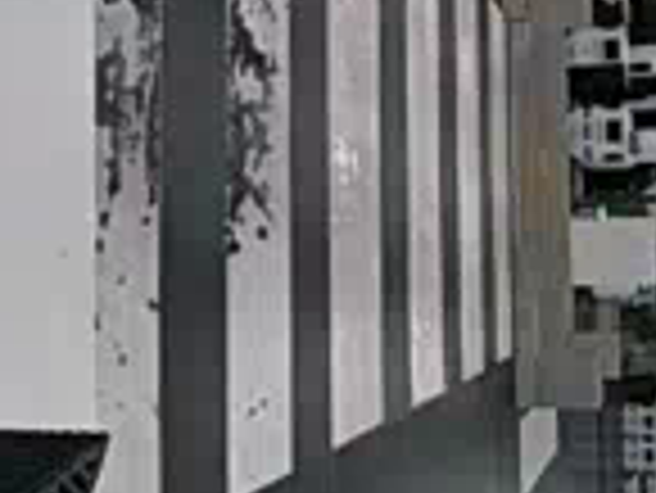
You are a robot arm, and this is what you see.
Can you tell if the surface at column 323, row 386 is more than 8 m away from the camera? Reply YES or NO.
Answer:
NO.
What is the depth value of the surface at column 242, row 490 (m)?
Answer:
2.56 m.
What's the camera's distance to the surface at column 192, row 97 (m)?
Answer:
2.35 m.
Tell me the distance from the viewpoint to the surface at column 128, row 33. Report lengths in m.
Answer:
2.09 m.
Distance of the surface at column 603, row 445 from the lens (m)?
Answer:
10.24 m.
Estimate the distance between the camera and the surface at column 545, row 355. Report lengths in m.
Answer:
6.70 m.
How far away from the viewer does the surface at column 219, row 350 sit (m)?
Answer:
2.46 m.
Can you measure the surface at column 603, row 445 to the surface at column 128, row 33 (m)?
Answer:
9.17 m.
